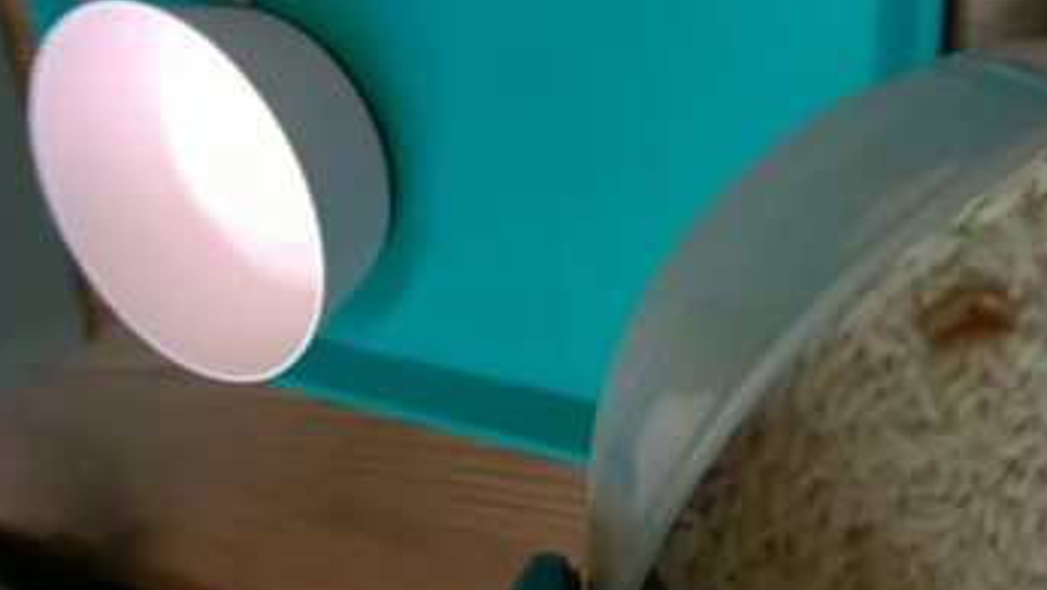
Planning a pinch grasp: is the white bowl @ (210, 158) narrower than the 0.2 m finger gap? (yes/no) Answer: yes
